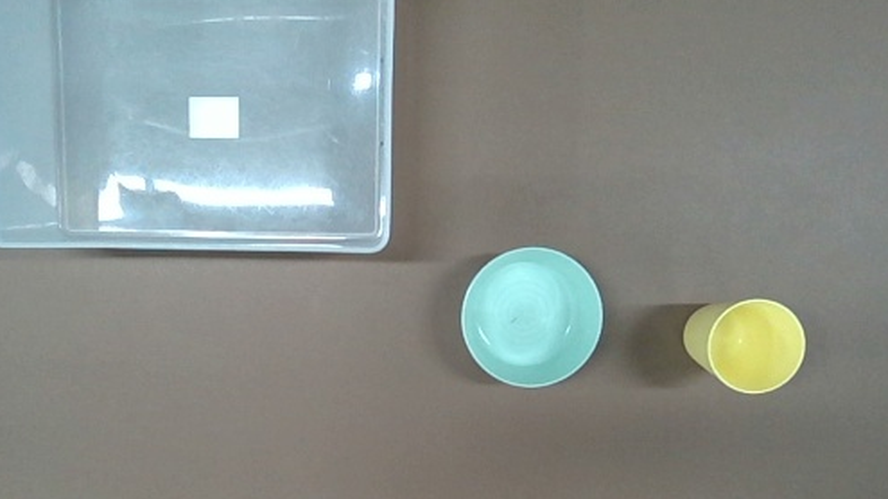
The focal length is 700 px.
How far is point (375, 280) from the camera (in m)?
0.636
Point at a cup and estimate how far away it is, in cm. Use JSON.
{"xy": [747, 343], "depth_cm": 59.5}
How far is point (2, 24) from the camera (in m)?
0.549
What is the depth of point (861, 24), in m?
0.596
